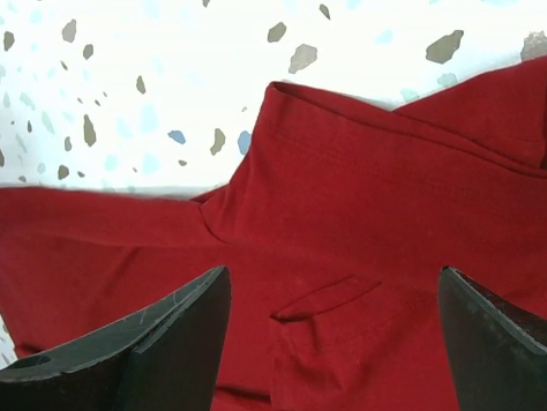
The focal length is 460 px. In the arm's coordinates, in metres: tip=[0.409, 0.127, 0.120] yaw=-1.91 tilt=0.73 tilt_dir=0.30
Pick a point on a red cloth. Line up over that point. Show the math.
Red cloth: pixel (514, 177)
Where the gripper would land: (424, 206)
Gap right in the image: about 0.042 m
Gap up in the image: about 0.021 m
Image right, in the arm's axes = (cos(yaw), sin(yaw)) = (cos(-1.91), sin(-1.91)) = (-0.333, -0.943)
Image up, in the arm's axes = (-sin(yaw), cos(yaw)) = (0.943, -0.333)
Move = gap right * image right + gap up * image up = 0.042 * (-0.333, -0.943) + 0.021 * (0.943, -0.333) = (0.006, -0.047) m
Target = tip + move = (0.409, 0.127) + (0.006, -0.047) = (0.415, 0.080) m
Length of the move = sqrt(0.006^2 + (-0.047)^2) = 0.047 m
Lined up before the move (within 0.02 m)? 0.047 >= 0.02, so no
